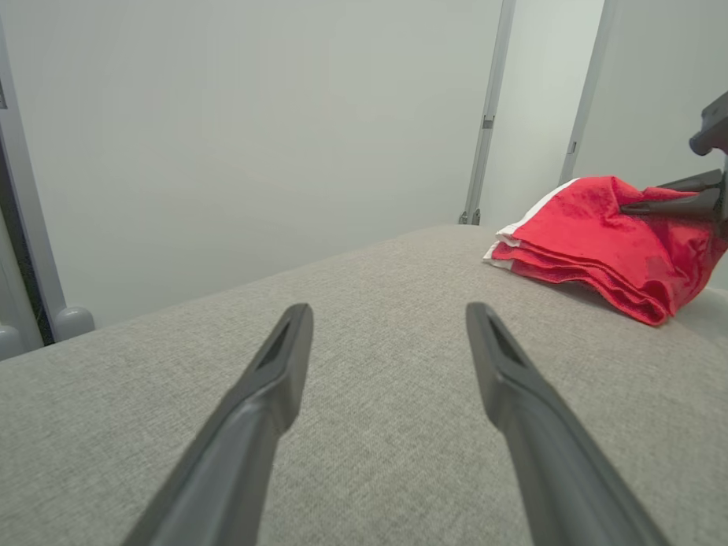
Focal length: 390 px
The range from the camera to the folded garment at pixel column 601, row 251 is 320 millimeters.
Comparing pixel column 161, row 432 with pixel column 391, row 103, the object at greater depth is pixel column 391, row 103.
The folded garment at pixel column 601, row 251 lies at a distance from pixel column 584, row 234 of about 29 millimeters.
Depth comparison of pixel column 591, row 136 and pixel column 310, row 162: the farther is pixel column 591, row 136.
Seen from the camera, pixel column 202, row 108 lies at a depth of 543 millimeters.
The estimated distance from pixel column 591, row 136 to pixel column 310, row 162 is 732 millimeters.
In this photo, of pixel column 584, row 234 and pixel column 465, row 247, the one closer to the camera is pixel column 584, row 234.
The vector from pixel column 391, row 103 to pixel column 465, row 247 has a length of 466 millimeters.
